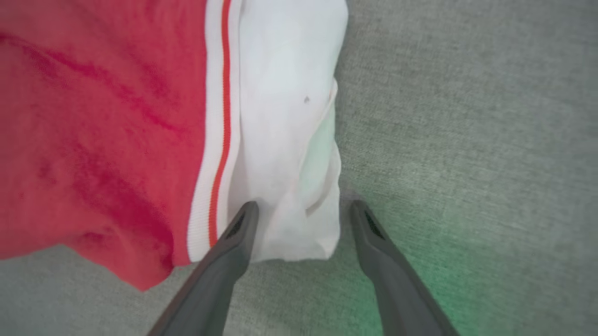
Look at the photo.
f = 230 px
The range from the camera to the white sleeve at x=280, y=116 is 9 centimeters.
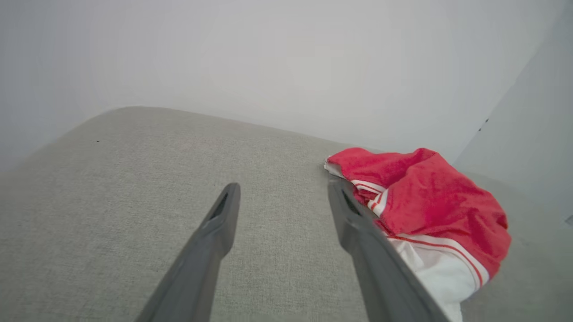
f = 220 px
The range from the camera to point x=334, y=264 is 23 centimeters.
